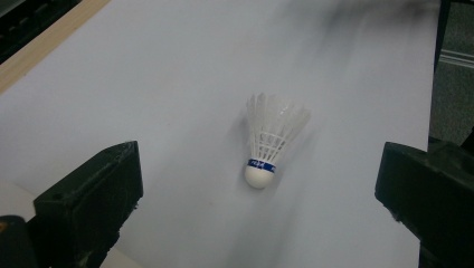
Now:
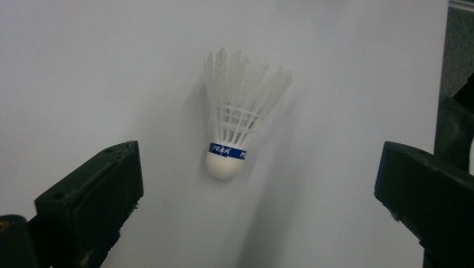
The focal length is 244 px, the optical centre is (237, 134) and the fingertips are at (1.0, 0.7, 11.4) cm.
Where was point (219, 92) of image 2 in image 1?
[258, 122]
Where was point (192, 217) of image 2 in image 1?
[231, 217]
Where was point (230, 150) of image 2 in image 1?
[264, 164]
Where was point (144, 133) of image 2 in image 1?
[195, 152]
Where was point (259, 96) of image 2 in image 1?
[287, 126]
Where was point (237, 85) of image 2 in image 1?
[271, 117]
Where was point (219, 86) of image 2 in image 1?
[258, 118]
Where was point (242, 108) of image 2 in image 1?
[274, 134]
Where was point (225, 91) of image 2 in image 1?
[262, 121]
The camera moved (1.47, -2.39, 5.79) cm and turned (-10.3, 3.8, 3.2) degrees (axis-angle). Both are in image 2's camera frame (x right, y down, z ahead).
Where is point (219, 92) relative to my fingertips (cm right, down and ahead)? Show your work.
Same point in image 1: (258, 122)
Lens distortion: small
Without the rotation = (258, 122) rotated by (10.3, -3.8, -3.2) degrees = (240, 77)
Parallax in x = 240 - 219 = 21 px
Pixels from centre = 240 - 237 = 3 px
Depth = (focal length * move right - pixels from centre * move ahead) / parallax = (244 * 1.47 - 3 * 5.79) / 21 = (358.68 - 17.37) / 21 = 341.31 / 21 = 16.3 cm
Right of the camera = (x - centre x) * depth / focal length = (219 - 237) * 16.3 / 244 = -1.2 cm
Down from the camera = (y - centre y) * depth / focal length = (92 - 134) * 16.3 / 244 = -2.8 cm
Offset = (right, down, depth) - fingertips = (-1.2, -2.8, 16.3) - (1.0, 0.7, 11.4) = (-2.2, -3.5, 4.9) cm
Would the fingertips close on that exact spot? no
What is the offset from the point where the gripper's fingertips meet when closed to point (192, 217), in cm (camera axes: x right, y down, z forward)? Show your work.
Same point in image 1: (231, 217)
Lens distortion: small
Without the rotation = (231, 217) rotated by (10.3, -3.8, -3.2) degrees = (219, 171)
Parallax in y = 171 - 217 = -46 px
Pixels from centre = 171 - 134 = 37 px
Depth = (focal length * move down - pixels from centre * move ahead) / parallax = (244 * (-2.39) - 37 * 5.79) / (-46) = (-583.16 - 214.23) / (-46) = -797.39 / (-46) = 17.3 cm
Right of the camera = (x - centre x) * depth / focal length = (192 - 237) * 17.3 / 244 = -3.2 cm
Down from the camera = (y - centre y) * depth / focal length = (217 - 134) * 17.3 / 244 = 5.9 cm
Offset = (right, down, depth) - fingertips = (-3.2, 5.9, 17.3) - (1.0, 0.7, 11.4) = (-4.2, 5.2, 5.9) cm
Would the fingertips close on that exact spot? no
